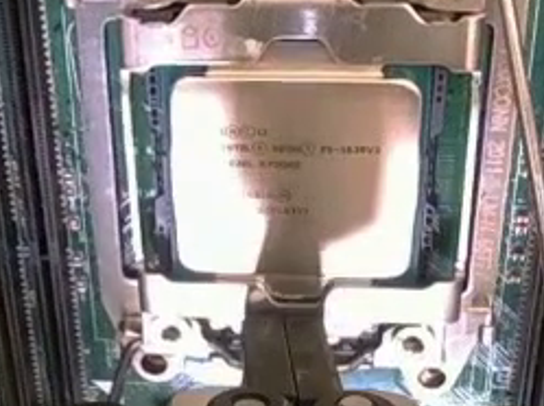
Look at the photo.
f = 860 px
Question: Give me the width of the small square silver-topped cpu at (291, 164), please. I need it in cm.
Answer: 4.3

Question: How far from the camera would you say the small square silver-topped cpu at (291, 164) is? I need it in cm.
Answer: 14.9

